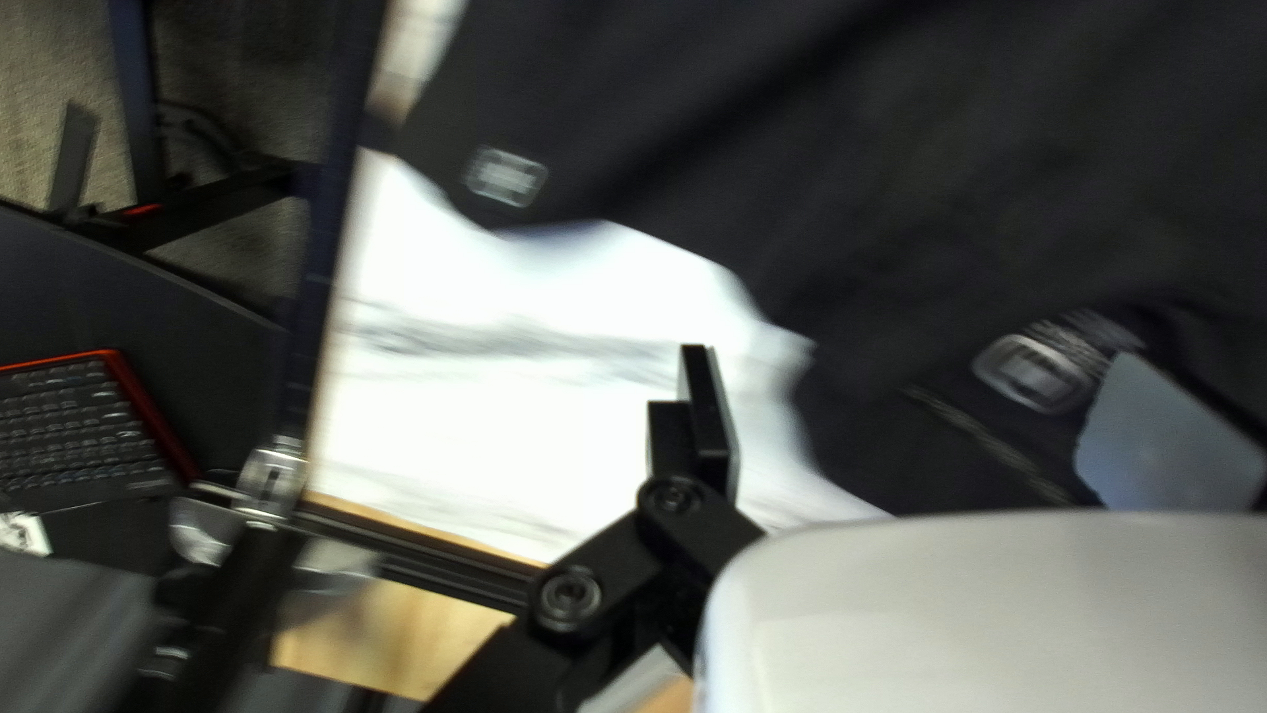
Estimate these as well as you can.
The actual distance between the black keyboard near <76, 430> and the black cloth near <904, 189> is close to 64.9 cm.
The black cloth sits 25.4 cm from the camera.
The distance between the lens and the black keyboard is 57.4 cm.
